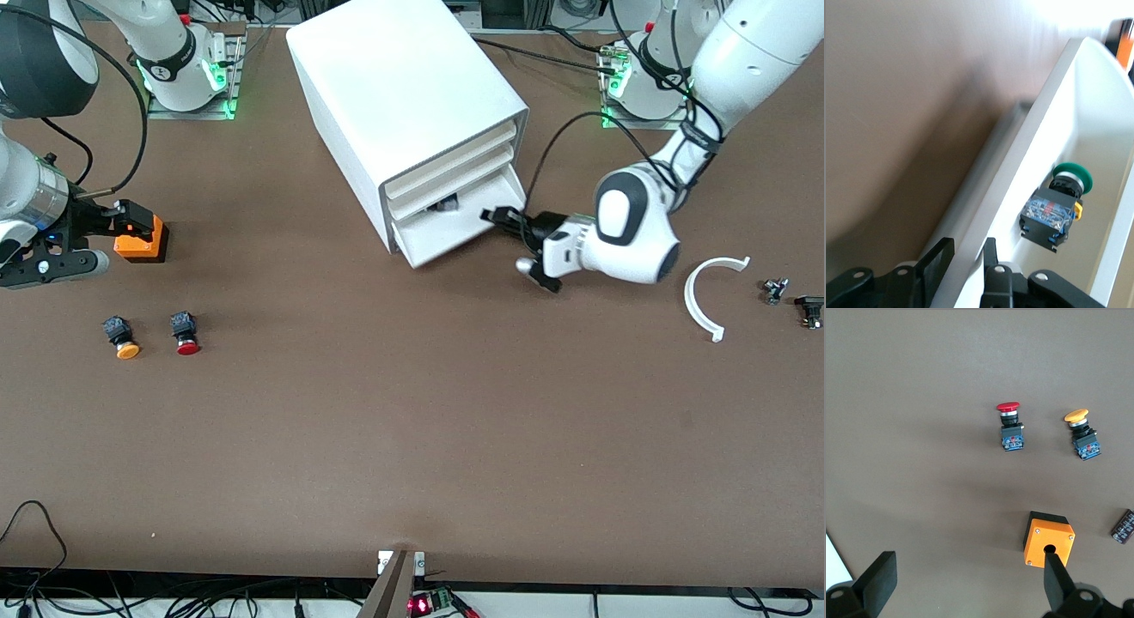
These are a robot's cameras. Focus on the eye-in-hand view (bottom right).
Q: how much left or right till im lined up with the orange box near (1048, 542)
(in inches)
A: Right by 4.5 in.
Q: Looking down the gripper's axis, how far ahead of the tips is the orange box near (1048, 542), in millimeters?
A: About 263 mm.
